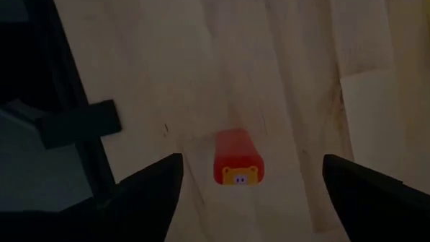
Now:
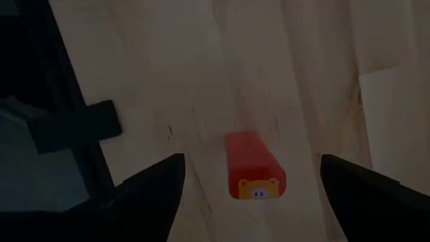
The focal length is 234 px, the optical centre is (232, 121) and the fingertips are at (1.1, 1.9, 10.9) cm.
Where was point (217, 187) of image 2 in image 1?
[209, 182]
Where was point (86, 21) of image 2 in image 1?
[89, 25]
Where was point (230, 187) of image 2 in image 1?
[214, 174]
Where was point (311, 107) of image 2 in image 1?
[296, 108]
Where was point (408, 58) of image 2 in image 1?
[386, 62]
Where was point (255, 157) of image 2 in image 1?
[239, 149]
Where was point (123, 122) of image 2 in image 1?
[123, 120]
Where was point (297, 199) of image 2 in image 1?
[283, 194]
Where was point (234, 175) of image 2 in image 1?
[219, 163]
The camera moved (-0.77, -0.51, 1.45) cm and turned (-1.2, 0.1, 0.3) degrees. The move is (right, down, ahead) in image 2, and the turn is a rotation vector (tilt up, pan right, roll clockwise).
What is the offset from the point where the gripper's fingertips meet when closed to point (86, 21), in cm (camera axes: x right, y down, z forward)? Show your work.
Match in image 1: (89, 25)
Lens distortion: small
Corrected for the turn = (89, 25) rotated by (1.2, -0.1, -0.3) degrees = (87, 20)
Disparity in x = 87 - 86 = 1 px, too small to triangulate
Depth by eye ~ 15.8 cm
Right of the camera ~ -10.1 cm
Down from the camera ~ -6.9 cm
From the fingertips = (right, down, depth) - fingertips = (-10.1, -6.9, 15.8) - (1.1, 1.9, 10.9) = (-11.2, -8.8, 4.9) cm
Would closing now pinch that exact spot? no
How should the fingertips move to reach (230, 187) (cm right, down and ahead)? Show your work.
Match in image 1: (214, 174)
Lens distortion: small
Corrected for the turn = (214, 174) rotated by (1.2, -0.1, -0.3) degrees = (214, 169)
Disparity in y = 169 - 187 = -18 px
Pixels from centre = 169 - 121 = 48 px
Depth = (focal length * move down - pixels from centre * move ahead) / disparity = (234 * (-0.51) - 48 * 1.45) / (-18) = (-119.34 - 69.6) / (-18) = -188.94 / (-18) = 10.5 cm
Right of the camera = (x - centre x) * depth / focal length = (230 - 232) * 10.5 / 234 = -0.1 cm
Down from the camera = (y - centre y) * depth / focal length = (187 - 121) * 10.5 / 234 = 3.0 cm
From the fingertips = (right, down, depth) - fingertips = (-0.1, 3.0, 10.5) - (1.1, 1.9, 10.9) = (-1.2, 1.1, -0.4) cm
Would closing now pinch that exact spot? yes
